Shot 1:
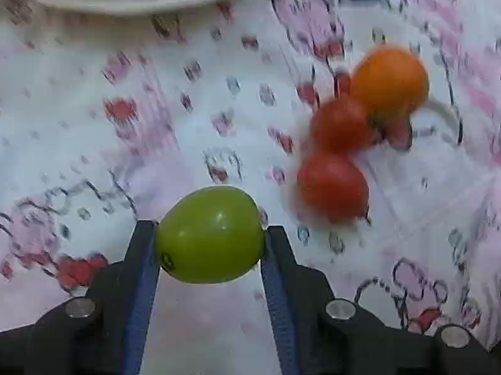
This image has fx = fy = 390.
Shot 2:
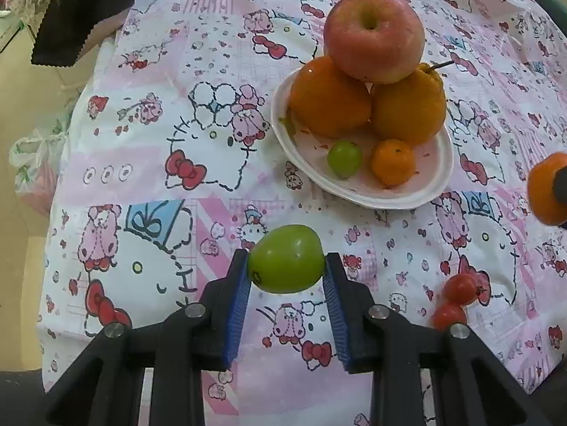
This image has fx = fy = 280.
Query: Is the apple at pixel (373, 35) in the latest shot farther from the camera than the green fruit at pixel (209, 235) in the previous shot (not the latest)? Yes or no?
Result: Yes
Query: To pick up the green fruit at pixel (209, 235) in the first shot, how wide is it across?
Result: Around 33 mm
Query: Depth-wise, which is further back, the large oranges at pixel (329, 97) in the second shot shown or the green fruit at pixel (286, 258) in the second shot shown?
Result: The large oranges
